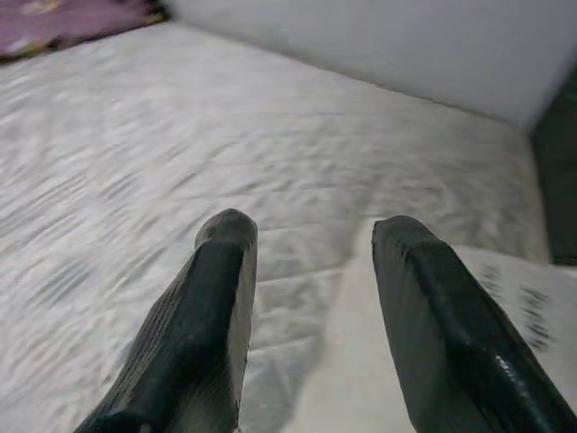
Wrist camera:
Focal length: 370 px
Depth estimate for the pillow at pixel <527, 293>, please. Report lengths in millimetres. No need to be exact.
363
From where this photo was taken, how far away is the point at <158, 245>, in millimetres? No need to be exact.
538
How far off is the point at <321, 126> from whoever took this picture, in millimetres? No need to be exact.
877
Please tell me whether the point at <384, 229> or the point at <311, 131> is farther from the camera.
point at <311, 131>
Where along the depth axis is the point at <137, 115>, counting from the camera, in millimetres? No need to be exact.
808
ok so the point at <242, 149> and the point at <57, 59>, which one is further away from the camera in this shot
point at <57, 59>
